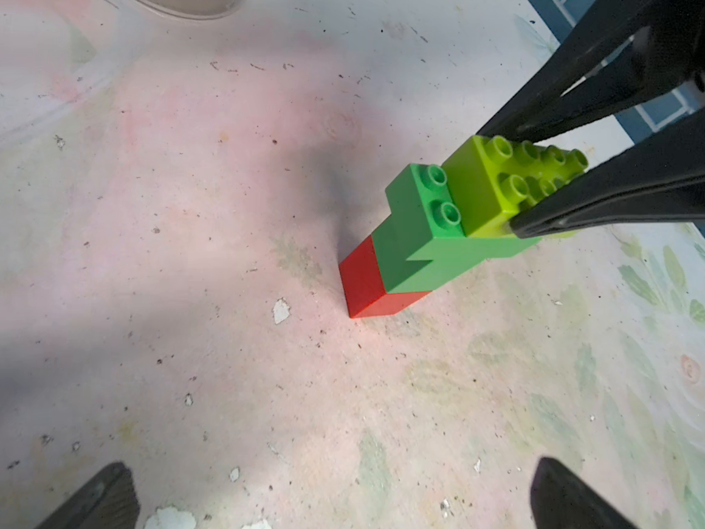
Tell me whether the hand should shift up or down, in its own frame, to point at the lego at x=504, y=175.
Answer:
It's up in the gripper's frame.
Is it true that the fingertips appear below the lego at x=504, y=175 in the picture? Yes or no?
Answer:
Yes.
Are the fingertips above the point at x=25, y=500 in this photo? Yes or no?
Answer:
Yes.
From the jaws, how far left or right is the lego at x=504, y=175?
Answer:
It's 0.062 m to the right.
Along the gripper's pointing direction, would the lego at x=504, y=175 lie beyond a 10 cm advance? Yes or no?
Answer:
No
